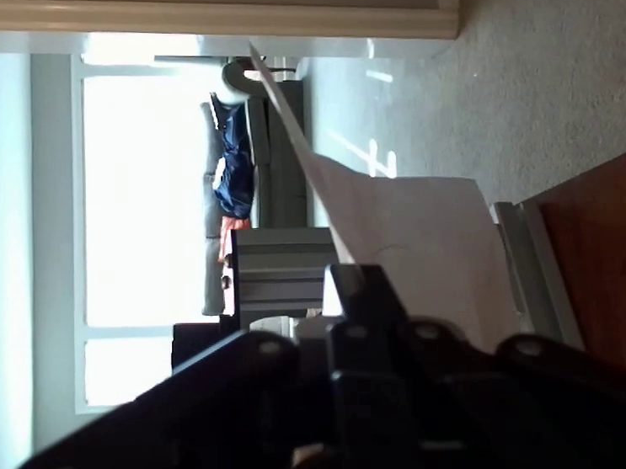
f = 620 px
Along the camera's viewing axis, the spot at (113, 297) is 5.41 meters out.
As far as I can tell, the spot at (156, 283) is 5.51 meters from the camera.
In this image, the depth of the spot at (239, 131) is roughly 5.70 meters.
